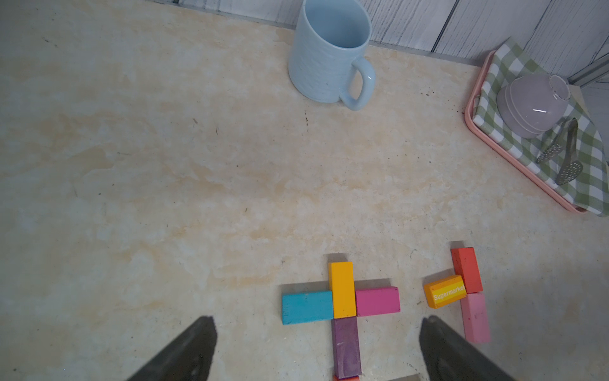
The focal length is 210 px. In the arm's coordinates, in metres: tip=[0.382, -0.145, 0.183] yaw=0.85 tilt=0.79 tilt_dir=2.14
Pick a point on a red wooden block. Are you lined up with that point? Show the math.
Red wooden block: pixel (464, 256)
Spot straight below the gripper: (272, 286)
Offset right in the image ≈ 0.273 m
Offset up in the image ≈ 0.033 m
Image right, in the arm's axes = (cos(yaw), sin(yaw)) = (cos(0.85), sin(0.85)) = (0.660, 0.751)
Image up, in the arm's axes = (-sin(yaw), cos(yaw)) = (-0.751, 0.660)
Move = offset right × image right + offset up × image up = 0.273 × (0.660, 0.751) + 0.033 × (-0.751, 0.660) = (0.155, 0.227) m
New position = tip + move = (0.382, -0.145) + (0.155, 0.227) = (0.537, 0.082) m
Length of the move = √(0.155² + 0.227²) = 0.275 m
Lined up (within 0.02 m)? 0.275 ≥ 0.02, so no
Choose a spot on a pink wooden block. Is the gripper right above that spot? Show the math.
Pink wooden block: pixel (375, 300)
Spot straight below the gripper: (272, 286)
Offset right in the image ≈ 0.125 m
Offset up in the image ≈ -0.018 m
Image right, in the arm's axes = (cos(yaw), sin(yaw)) = (cos(0.85), sin(0.85)) = (0.660, 0.751)
Image up, in the arm's axes = (-sin(yaw), cos(yaw)) = (-0.751, 0.660)
Move = offset right × image right + offset up × image up = 0.125 × (0.660, 0.751) + (-0.018) × (-0.751, 0.660) = (0.096, 0.082) m
New position = tip + move = (0.382, -0.145) + (0.096, 0.082) = (0.478, -0.063) m
Length of the move = √(0.096² + 0.082²) = 0.126 m
Lined up (within 0.02 m)? 0.126 ≥ 0.02, so no
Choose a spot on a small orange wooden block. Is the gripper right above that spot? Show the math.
Small orange wooden block: pixel (445, 291)
Spot straight below the gripper: (272, 286)
Offset right in the image ≈ 0.231 m
Offset up in the image ≈ -0.011 m
Image right, in the arm's axes = (cos(yaw), sin(yaw)) = (cos(0.85), sin(0.85)) = (0.660, 0.751)
Image up, in the arm's axes = (-sin(yaw), cos(yaw)) = (-0.751, 0.660)
Move = offset right × image right + offset up × image up = 0.231 × (0.660, 0.751) + (-0.011) × (-0.751, 0.660) = (0.161, 0.166) m
New position = tip + move = (0.382, -0.145) + (0.161, 0.166) = (0.543, 0.021) m
Length of the move = √(0.161² + 0.166²) = 0.231 m
Lined up (within 0.02 m)? 0.231 ≥ 0.02, so no
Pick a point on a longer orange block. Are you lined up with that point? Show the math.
Longer orange block: pixel (339, 269)
Spot straight below the gripper: (272, 286)
Offset right in the image ≈ 0.079 m
Offset up in the image ≈ 0.018 m
Image right, in the arm's axes = (cos(yaw), sin(yaw)) = (cos(0.85), sin(0.85)) = (0.660, 0.751)
Image up, in the arm's axes = (-sin(yaw), cos(yaw)) = (-0.751, 0.660)
Move = offset right × image right + offset up × image up = 0.079 × (0.660, 0.751) + 0.018 × (-0.751, 0.660) = (0.039, 0.071) m
New position = tip + move = (0.382, -0.145) + (0.039, 0.071) = (0.421, -0.074) m
Length of the move = √(0.039² + 0.071²) = 0.081 m
Lined up (within 0.02 m)? 0.081 ≥ 0.02, so no
